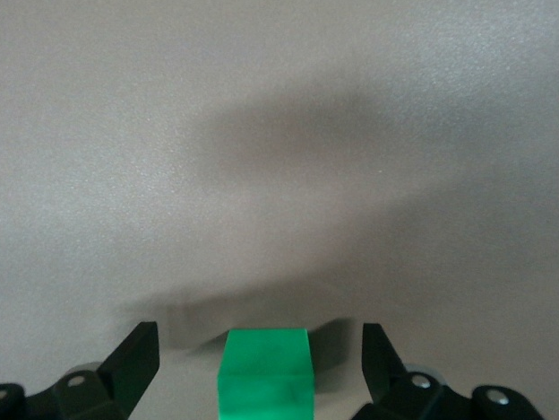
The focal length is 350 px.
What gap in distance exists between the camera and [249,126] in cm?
14.2

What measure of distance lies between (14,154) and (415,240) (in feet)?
0.569

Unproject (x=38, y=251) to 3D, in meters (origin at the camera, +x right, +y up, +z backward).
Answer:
(-0.106, -0.018, -0.152)

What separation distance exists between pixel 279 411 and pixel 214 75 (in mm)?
130

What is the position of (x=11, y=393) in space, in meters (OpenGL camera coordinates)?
(-0.075, -0.051, -0.097)

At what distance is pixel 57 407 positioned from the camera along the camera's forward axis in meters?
0.094

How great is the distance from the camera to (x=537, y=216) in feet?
0.476

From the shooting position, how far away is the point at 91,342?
0.158m

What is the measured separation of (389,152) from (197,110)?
0.263ft

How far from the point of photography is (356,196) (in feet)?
0.478

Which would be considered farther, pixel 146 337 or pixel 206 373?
pixel 206 373

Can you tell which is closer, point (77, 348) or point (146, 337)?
point (146, 337)

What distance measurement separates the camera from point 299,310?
154 mm

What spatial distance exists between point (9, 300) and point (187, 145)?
10.8 centimetres

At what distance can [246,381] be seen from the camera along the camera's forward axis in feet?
0.402

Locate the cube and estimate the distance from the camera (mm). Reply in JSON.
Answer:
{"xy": [265, 374], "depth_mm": 125}

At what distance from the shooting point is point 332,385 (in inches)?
6.24
